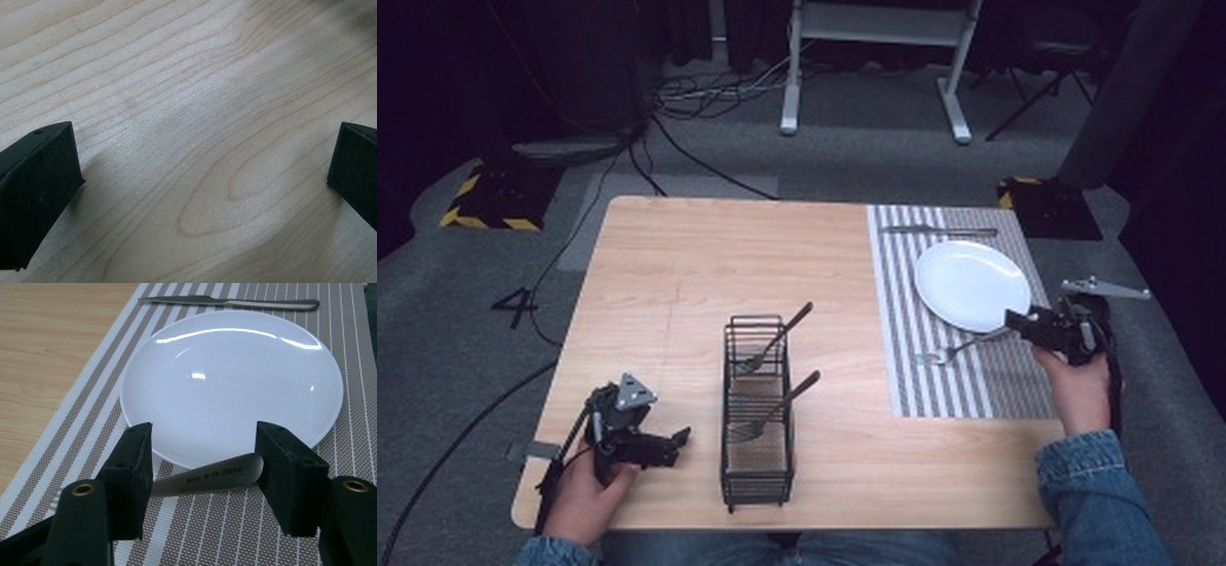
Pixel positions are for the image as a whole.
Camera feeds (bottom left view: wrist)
**Does the knife at (229,302) lie farther from the camera than the striped placemat at (217,531)?**
Yes.

**What's the difference between how far the white plate at (232,381) is and how far the spot at (36,477) is from the camera (cm)?**
3.4 centimetres.

**The spot at (38,533) and the spot at (174,342): which of them is farther from the lens?**
The farther one is the spot at (174,342).

**From the camera, how far is the spot at (293,369) (cm)?**
25.6 centimetres from the camera.

**Which has the larger depth value, the spot at (223,308) or the spot at (175,427)?**
The spot at (223,308), it's more distant.

**Give the depth of the spot at (163,388) relative to the camera. I need it in cm.**
The spot at (163,388) sits about 25.9 centimetres away.

